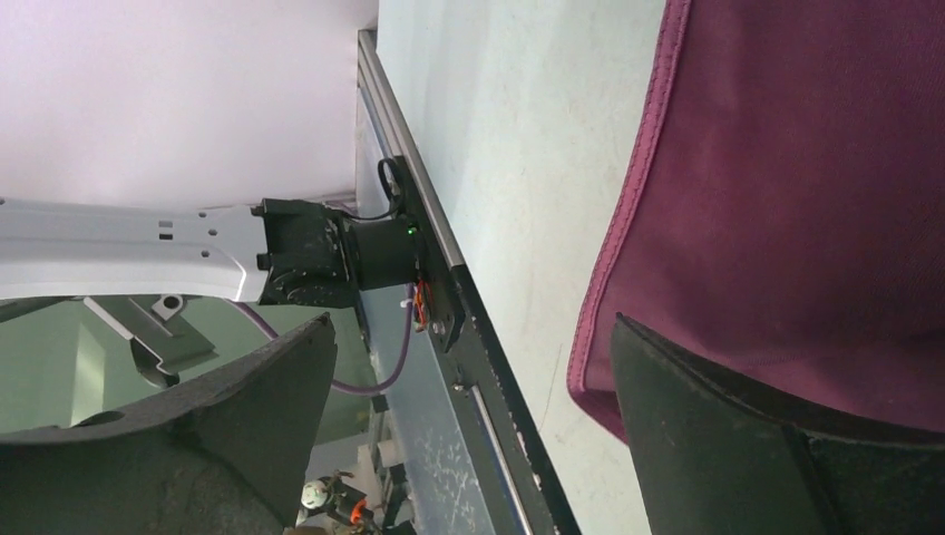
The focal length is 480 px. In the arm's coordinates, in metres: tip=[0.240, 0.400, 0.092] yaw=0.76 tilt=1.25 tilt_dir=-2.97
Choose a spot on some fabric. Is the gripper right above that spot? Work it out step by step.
Fabric: pixel (772, 259)
Spot straight below the gripper: (642, 292)
Offset right in the picture ≈ 0.040 m
Offset up in the picture ≈ 0.024 m
Picture right, in the arm's axes = (cos(yaw), sin(yaw)) = (cos(0.76), sin(0.76)) = (0.725, 0.689)
Picture up, in the arm's axes = (-sin(yaw), cos(yaw)) = (-0.689, 0.725)
Move = offset right · picture right + offset up · picture up = 0.040 · (0.725, 0.689) + 0.024 · (-0.689, 0.725) = (0.012, 0.045) m
Target = tip + move = (0.240, 0.400) + (0.012, 0.045) = (0.252, 0.445) m
Distance to move = √(0.012² + 0.045²) = 0.047 m
Lined up (within 0.02 m)? 0.047 ≥ 0.02, so no
